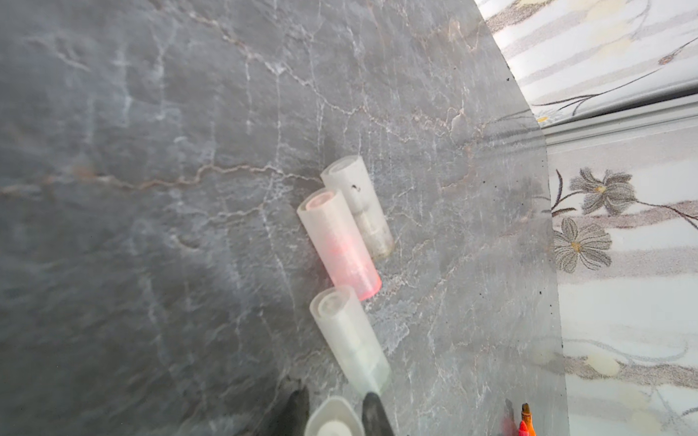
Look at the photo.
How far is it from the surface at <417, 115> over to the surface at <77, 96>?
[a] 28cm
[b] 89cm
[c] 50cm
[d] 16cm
d

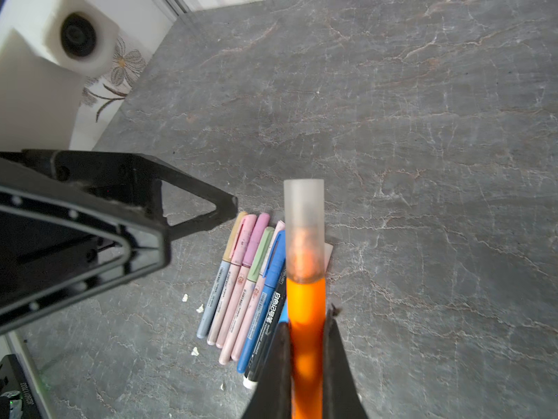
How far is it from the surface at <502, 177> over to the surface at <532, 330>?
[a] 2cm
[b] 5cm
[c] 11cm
c

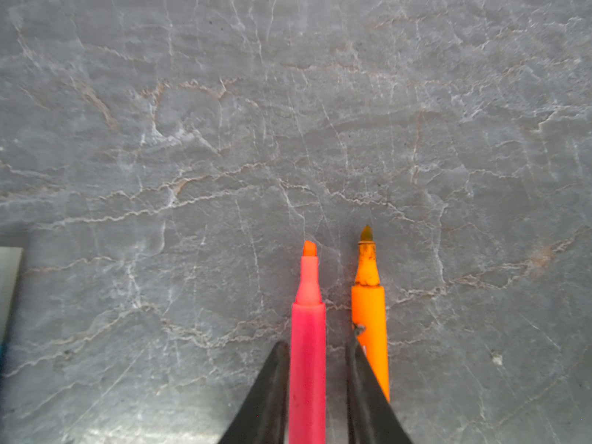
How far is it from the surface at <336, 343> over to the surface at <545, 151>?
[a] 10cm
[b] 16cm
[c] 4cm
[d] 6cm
b

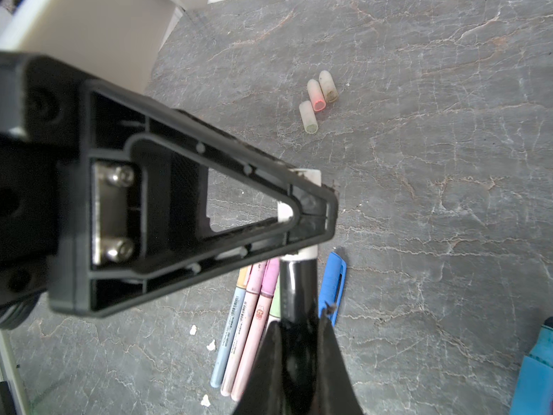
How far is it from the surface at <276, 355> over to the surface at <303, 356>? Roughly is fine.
1cm

